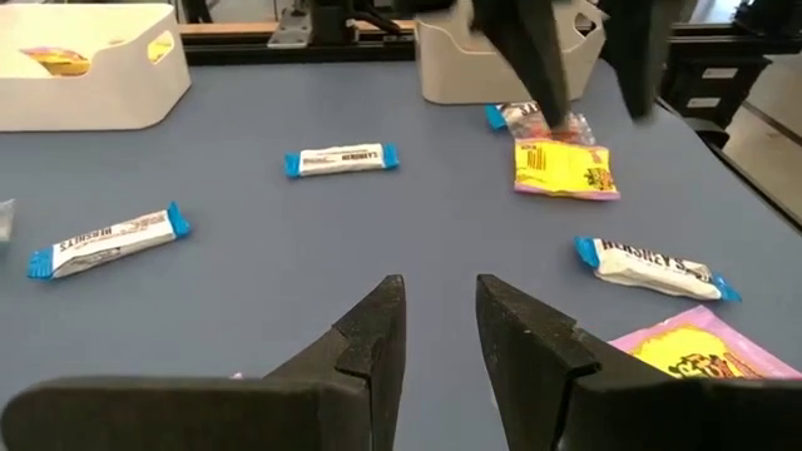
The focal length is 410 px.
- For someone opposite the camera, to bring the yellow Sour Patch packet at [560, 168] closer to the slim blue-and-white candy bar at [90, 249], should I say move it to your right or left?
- Right
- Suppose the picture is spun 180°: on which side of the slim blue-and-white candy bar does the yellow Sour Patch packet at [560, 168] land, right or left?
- Left
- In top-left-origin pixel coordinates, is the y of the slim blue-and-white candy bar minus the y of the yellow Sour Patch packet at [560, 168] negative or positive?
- Positive
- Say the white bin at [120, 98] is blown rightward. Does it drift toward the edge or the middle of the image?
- The middle
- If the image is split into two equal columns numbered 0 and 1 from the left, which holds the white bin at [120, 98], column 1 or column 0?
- Column 0
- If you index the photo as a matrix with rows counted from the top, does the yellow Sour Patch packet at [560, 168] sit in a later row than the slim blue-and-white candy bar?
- No
